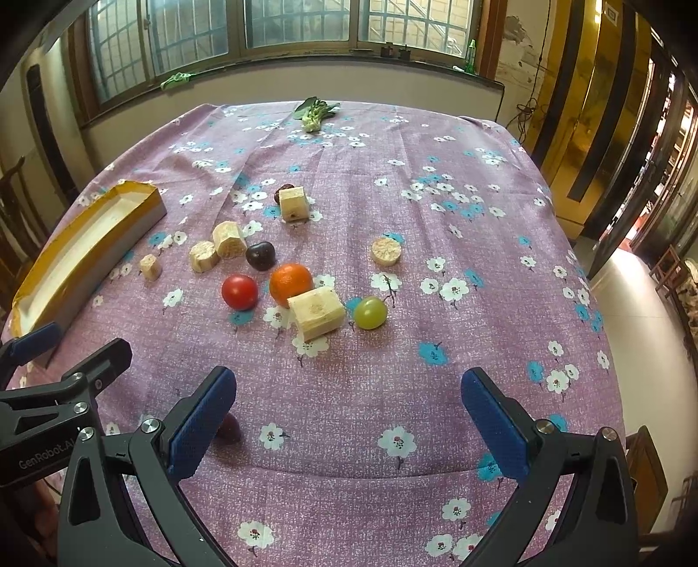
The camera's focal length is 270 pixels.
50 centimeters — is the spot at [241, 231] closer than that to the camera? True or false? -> True.
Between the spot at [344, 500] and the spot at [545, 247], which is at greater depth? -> The spot at [545, 247], I'd say.
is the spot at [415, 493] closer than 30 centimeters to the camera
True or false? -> True.
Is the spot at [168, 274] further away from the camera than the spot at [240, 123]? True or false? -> False.
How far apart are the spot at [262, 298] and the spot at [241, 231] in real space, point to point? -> ~8.8 centimeters
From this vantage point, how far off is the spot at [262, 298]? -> Around 22.5 centimeters.
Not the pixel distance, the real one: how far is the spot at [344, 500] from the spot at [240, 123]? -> Somewhere around 70.8 centimeters.
